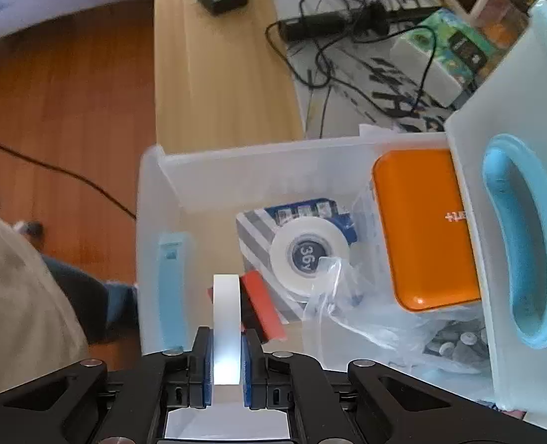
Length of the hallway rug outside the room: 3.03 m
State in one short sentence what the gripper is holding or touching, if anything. The gripper appears to be holding a narrow white object upright between its black fingers.
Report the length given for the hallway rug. 3.03 m
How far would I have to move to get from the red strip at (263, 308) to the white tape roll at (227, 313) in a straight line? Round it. 13 cm
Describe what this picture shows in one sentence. A black gripper reaches over an open translucent plastic bin with light blue handles that contains an orange case, a white roll and clear plastic bags, with a wooden surface and other items around it.
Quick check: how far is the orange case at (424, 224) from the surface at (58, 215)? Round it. 127 cm
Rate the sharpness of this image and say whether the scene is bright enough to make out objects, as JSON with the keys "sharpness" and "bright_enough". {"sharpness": "somewhat soft", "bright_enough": true}
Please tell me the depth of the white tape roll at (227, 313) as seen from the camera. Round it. 11 cm
